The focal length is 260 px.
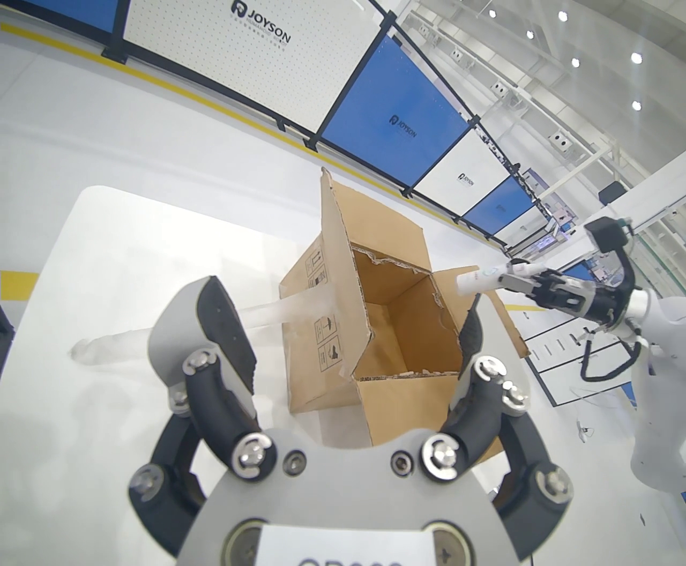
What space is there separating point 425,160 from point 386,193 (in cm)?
57.7

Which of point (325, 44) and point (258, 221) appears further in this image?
point (325, 44)

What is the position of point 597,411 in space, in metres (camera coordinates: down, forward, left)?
(1.786, 3.263, -3.467)

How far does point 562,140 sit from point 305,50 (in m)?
5.15

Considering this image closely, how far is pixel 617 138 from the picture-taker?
13.104 feet

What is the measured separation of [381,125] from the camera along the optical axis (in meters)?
2.36

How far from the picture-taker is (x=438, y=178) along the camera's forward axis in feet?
10.05

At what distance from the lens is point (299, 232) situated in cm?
165.7

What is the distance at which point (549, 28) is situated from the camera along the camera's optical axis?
3857 millimetres

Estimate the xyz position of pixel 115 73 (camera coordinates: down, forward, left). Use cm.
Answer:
(-128.4, 141.4, 142.1)

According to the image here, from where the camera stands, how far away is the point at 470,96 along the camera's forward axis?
14.868 feet

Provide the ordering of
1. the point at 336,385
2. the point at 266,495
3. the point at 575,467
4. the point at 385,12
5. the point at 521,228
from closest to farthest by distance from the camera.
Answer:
the point at 266,495 → the point at 336,385 → the point at 385,12 → the point at 575,467 → the point at 521,228

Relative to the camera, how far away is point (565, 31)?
3667 millimetres

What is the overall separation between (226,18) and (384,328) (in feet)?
7.06

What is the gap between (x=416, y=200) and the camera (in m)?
3.25

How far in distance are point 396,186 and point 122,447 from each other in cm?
321.0

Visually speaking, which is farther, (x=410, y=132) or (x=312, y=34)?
(x=410, y=132)

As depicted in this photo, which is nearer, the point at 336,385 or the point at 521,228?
the point at 336,385

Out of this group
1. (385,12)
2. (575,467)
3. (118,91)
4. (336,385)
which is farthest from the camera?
(575,467)

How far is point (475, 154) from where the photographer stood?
2894mm

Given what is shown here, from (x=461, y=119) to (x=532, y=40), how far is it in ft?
13.53

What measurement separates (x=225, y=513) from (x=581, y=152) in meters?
6.49

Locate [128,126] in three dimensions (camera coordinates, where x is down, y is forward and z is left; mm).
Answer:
(-842, 1283, 1174)
